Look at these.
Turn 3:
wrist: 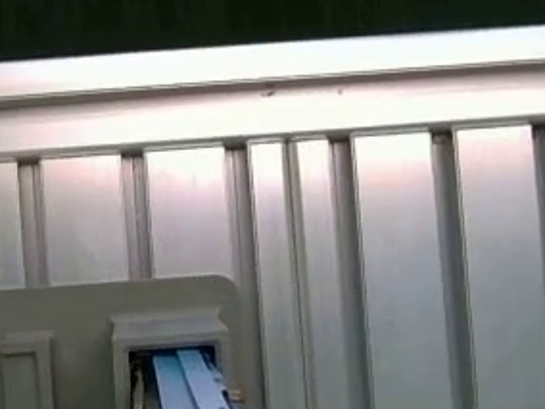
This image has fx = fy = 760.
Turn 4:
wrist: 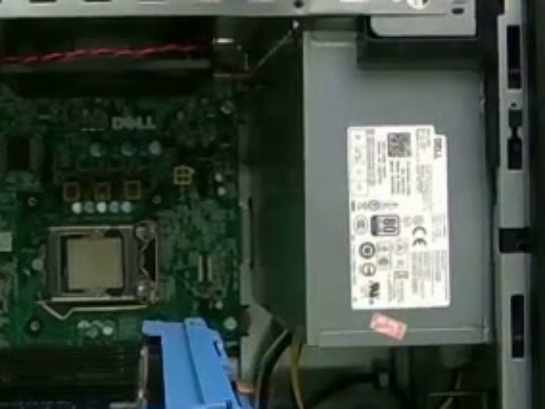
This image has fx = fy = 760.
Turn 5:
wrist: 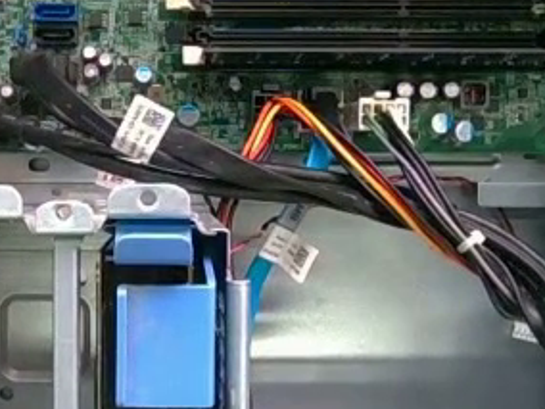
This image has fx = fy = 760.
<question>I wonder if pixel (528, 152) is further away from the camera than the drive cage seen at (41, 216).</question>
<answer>yes</answer>
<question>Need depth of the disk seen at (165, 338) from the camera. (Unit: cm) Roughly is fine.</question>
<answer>16 cm from the camera.</answer>
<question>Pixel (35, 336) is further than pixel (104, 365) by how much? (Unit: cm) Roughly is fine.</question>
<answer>15 cm behind.</answer>
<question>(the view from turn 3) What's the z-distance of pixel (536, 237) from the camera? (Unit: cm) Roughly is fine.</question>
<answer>Depth: 31 cm.</answer>
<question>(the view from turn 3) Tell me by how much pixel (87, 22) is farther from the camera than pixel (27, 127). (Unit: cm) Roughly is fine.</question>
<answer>Roughly 77 cm.</answer>
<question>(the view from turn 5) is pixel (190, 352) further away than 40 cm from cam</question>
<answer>no</answer>
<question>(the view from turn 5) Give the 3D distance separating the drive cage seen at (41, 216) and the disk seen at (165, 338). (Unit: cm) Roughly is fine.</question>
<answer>It comes to 4 cm.</answer>
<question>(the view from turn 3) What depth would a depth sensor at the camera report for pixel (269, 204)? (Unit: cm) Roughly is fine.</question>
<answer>That's 29 cm.</answer>
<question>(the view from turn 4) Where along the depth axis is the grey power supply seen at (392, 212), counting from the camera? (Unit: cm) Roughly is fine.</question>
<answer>Its depth is about 33 cm.</answer>
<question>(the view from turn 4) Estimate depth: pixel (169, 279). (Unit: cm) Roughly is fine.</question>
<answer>Roughly 46 cm from the viewpoint.</answer>
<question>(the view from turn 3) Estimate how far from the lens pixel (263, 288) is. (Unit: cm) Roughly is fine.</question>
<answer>Pixel (263, 288) sits about 29 cm away.</answer>
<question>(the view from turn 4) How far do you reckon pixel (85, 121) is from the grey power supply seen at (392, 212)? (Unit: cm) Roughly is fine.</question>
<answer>Roughly 20 cm.</answer>
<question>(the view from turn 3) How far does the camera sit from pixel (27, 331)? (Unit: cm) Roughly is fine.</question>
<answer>About 27 cm from the camera.</answer>
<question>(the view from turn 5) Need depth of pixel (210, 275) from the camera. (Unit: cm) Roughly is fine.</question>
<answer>It's about 16 cm away.</answer>
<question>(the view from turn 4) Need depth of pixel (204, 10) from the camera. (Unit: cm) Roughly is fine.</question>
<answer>It's 30 cm away.</answer>
